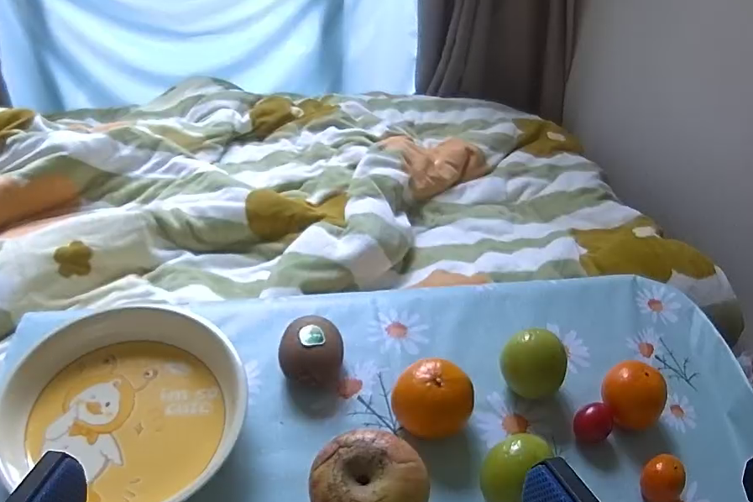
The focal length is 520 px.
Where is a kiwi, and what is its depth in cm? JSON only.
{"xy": [309, 348], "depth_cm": 38.6}
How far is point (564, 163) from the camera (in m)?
1.012
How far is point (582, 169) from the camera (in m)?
0.978
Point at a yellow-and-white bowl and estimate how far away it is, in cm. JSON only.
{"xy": [120, 415], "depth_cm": 37.4}
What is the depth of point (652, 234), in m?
0.678
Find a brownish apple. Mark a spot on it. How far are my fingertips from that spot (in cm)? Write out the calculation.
Where the fingertips would meet: at (306, 444), depth ~ 13.1 cm
Brownish apple: at (368, 487), depth ~ 28.1 cm
Ahead = object depth - fingertip depth = 28.1 - 13.1 = 15.0 cm
Right of the fingertips ~ 3.5 cm
Down from the fingertips ~ 6.7 cm
Total distance = sqrt(ahead**2 + right**2 + down**2) = sqrt(15.0**2 + 3.5**2 + 6.7**2) = 16.8 cm
